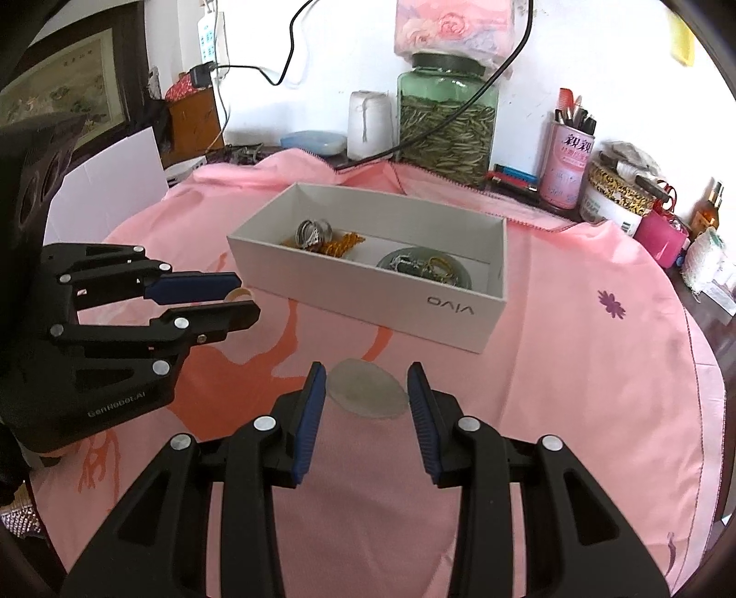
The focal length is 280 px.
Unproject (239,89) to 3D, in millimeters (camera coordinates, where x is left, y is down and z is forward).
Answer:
(289, -484, 465)

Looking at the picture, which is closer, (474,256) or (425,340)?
(425,340)

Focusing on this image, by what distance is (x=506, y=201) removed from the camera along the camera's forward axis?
27.6 centimetres

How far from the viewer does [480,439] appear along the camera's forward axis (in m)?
0.068

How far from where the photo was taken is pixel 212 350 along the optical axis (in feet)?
0.554

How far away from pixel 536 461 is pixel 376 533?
8.1 cm

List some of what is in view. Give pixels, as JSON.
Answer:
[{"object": "ring", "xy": [238, 295]}]

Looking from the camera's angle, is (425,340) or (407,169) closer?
(425,340)

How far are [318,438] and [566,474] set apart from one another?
114 mm

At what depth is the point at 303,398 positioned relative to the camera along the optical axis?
0.091m

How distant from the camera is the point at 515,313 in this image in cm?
18.3

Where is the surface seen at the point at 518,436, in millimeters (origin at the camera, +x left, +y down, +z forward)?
(-82, 73, 123)

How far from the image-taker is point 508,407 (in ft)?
0.445

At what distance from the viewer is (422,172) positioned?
29.7 centimetres

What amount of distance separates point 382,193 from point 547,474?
0.699ft

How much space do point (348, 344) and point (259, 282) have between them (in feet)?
0.282

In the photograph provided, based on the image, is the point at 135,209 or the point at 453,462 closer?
the point at 453,462

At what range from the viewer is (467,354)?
0.162m
